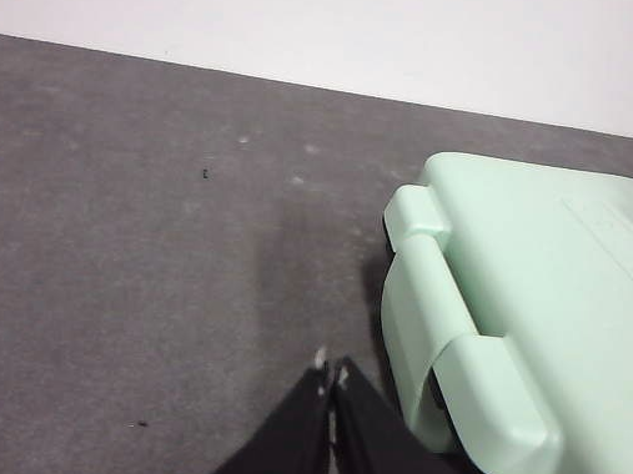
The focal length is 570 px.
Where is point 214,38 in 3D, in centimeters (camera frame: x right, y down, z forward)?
(-11.7, -22.8, 65.5)

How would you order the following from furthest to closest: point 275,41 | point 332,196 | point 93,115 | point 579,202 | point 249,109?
point 275,41 > point 249,109 > point 93,115 > point 332,196 > point 579,202

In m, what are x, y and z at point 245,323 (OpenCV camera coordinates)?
(-0.039, 0.048, 0.314)

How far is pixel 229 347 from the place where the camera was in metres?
0.296

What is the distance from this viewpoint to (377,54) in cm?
68.4

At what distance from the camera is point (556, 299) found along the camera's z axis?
8.98 inches

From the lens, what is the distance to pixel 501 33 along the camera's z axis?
68.0 centimetres

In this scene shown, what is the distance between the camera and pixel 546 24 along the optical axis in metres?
0.678

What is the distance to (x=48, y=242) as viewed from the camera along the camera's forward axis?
343mm

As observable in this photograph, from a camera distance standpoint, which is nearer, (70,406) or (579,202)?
(70,406)

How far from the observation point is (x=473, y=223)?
0.907ft

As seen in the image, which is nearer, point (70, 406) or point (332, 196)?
point (70, 406)

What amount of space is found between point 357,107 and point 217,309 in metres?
0.419

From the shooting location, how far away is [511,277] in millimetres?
239

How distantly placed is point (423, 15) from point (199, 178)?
14.61 inches

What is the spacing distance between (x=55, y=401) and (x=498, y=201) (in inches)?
9.19

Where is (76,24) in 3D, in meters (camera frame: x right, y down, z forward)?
(-0.260, -0.232, 0.630)

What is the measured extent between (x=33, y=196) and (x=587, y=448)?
352mm

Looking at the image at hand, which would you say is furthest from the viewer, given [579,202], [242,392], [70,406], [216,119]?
[216,119]

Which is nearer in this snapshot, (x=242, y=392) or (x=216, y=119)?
(x=242, y=392)

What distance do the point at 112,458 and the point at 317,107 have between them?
0.486 m

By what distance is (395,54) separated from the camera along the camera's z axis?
2.251ft

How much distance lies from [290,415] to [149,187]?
13.84 inches
